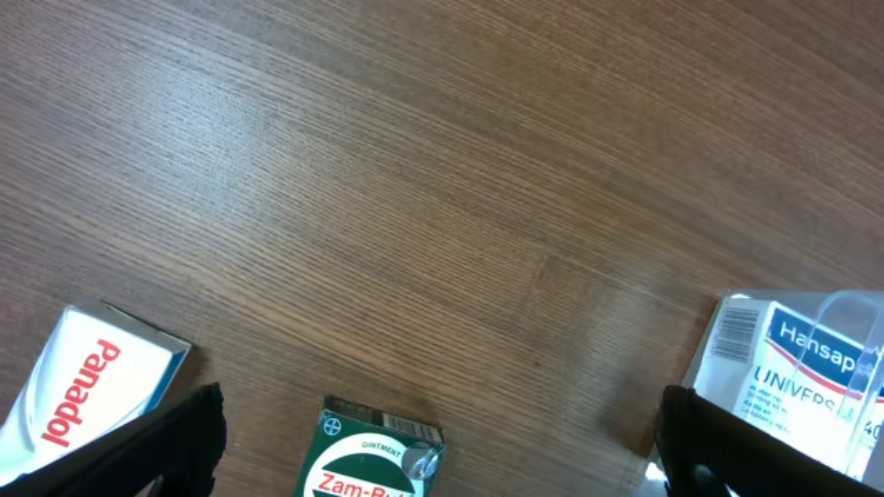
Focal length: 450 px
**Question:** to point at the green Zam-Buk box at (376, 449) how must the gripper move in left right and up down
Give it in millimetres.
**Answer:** Left: 31 millimetres and down: 104 millimetres.

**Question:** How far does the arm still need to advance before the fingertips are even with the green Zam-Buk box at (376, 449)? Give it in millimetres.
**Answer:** Approx. 76 millimetres.

